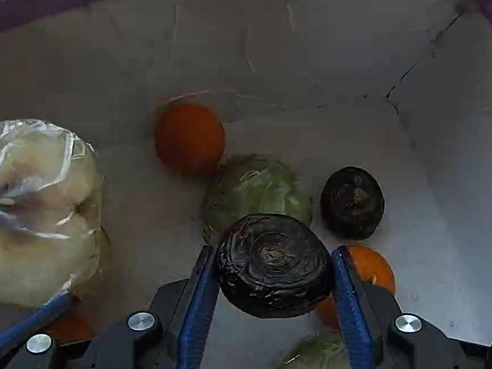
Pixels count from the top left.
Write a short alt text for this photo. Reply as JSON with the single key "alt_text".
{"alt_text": "A gripper with blue-lined fingers holds a dark, wrinkled round object above a pale surface with orange and green round items and a clear plastic bag."}
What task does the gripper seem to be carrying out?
It seems to be picking up or placing a dark, wrinkled round item among other produce-like items.
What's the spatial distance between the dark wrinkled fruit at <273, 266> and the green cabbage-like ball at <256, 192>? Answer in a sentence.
Measured in 3D, the distance from the dark wrinkled fruit at <273, 266> to the green cabbage-like ball at <256, 192> is 5.9 cm.
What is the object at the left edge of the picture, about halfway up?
It is a clear plastic bag with pale, rounded items inside.
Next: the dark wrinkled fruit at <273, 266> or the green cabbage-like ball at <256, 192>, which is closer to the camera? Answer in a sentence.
The nearer to the camera, of the dark wrinkled fruit at <273, 266> and the green cabbage-like ball at <256, 192>, is the dark wrinkled fruit.
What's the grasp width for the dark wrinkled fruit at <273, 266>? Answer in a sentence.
The dark wrinkled fruit at <273, 266> is roughly 3.7 cm across.
